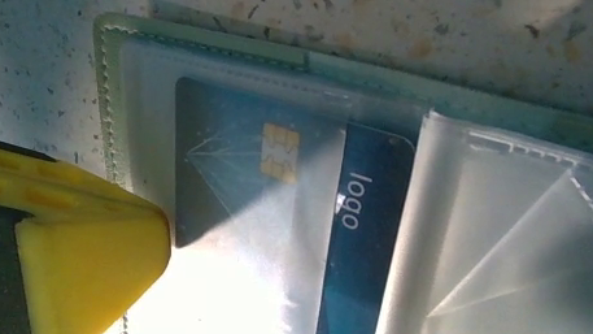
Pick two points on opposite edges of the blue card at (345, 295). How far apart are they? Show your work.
True size ~ 1.2 cm
Edge pixels: (323, 292), (380, 300)
Size in pixels = sqrt((380 - 323)**2 + (300 - 292)**2) = 58 px
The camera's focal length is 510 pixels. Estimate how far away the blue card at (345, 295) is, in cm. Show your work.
Depth = focal length * true size / size in pixels = 510 * 1.2 / 58 = 10.6 cm
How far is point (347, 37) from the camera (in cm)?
9.3
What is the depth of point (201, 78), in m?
0.11
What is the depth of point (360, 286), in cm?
10.2
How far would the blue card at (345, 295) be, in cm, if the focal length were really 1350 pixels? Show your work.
Depth = focal length * true size / size in pixels = 1350 * 1.2 / 58 = 27.9 cm
